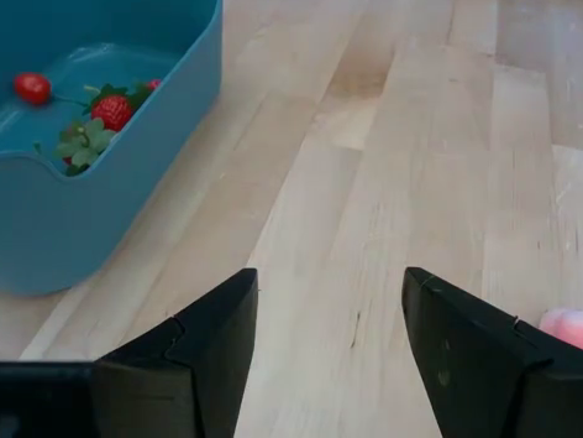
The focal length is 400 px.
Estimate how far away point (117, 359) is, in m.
0.060
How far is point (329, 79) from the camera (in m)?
0.361
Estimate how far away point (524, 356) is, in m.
0.060
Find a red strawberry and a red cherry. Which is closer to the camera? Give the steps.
Red strawberry: at (111, 109), depth ~ 28.7 cm
Red cherry: at (32, 84), depth ~ 31.8 cm
Compare the depths: 28.7 < 31.8
Answer: red strawberry
